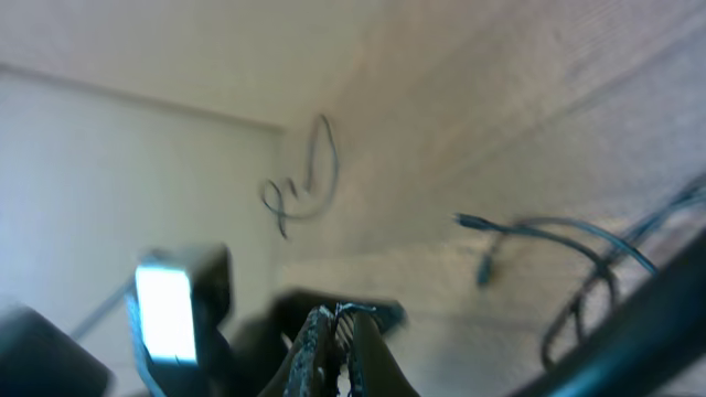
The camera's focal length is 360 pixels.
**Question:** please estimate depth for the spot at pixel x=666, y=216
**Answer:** Approximately 22 cm

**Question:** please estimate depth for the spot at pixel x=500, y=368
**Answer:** Approximately 31 cm

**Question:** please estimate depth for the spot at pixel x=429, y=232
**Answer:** Approximately 41 cm

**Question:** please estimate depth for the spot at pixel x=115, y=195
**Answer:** Approximately 83 cm

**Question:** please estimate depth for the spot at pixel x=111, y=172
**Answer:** Approximately 84 cm

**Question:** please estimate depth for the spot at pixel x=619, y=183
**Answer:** Approximately 24 cm

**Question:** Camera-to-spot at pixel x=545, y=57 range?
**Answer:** Approximately 30 cm

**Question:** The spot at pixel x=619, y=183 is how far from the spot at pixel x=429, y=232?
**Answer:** Approximately 20 cm

